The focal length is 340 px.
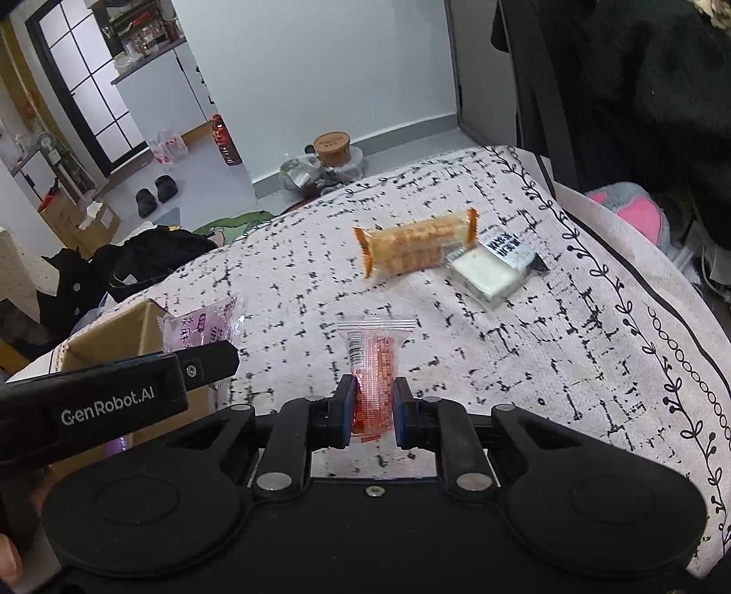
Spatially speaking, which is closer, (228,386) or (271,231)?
(228,386)

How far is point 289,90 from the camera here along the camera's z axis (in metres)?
1.060

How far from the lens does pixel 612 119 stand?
236 millimetres

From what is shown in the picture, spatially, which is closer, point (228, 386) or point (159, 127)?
point (228, 386)

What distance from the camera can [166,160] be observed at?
5.986 ft

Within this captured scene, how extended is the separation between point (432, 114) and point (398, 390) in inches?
57.14

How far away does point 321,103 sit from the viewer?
113.3 centimetres

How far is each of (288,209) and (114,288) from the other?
685 mm

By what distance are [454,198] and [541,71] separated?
170 mm

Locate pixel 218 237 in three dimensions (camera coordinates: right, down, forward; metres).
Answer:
(-0.603, -0.246, 1.198)

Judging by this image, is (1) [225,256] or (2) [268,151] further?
(2) [268,151]

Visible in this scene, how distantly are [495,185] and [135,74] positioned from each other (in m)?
2.463

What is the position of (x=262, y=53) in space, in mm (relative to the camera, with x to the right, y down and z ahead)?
(-397, -870, 919)

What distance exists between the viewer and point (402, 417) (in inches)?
3.78

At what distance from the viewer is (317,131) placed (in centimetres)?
122.1

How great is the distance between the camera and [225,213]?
131.0 cm

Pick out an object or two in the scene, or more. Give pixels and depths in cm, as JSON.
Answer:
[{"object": "small red snack packet", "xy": [375, 375], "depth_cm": 13.6}, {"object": "cracker pack", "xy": [418, 245], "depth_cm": 27.6}, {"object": "white packet", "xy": [496, 270], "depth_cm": 26.2}]

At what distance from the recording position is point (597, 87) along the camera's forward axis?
0.748 ft
